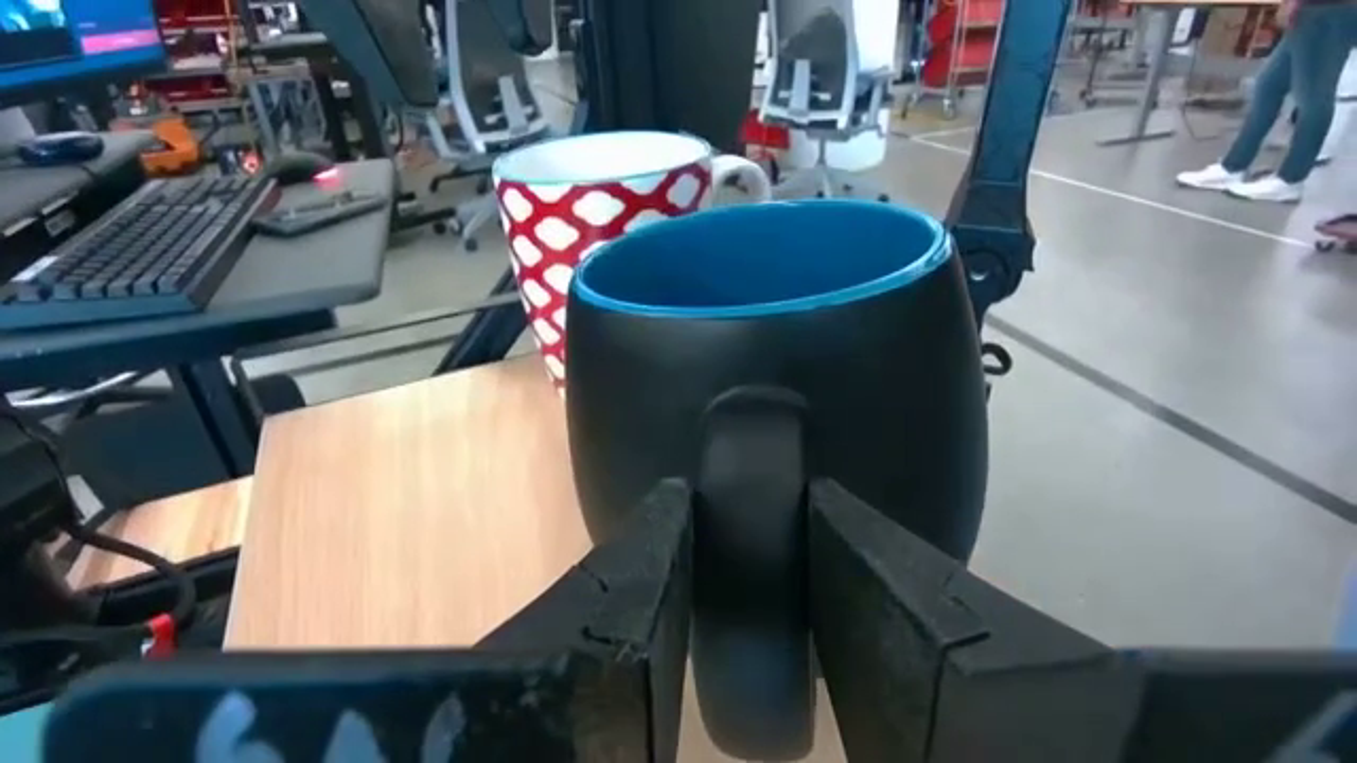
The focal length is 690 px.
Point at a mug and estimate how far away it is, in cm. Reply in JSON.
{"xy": [774, 338], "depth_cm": 12.4}
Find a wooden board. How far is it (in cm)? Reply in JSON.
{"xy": [185, 526], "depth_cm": 48.0}
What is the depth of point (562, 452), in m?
0.28
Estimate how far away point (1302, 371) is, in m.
2.09
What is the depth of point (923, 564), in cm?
7.5
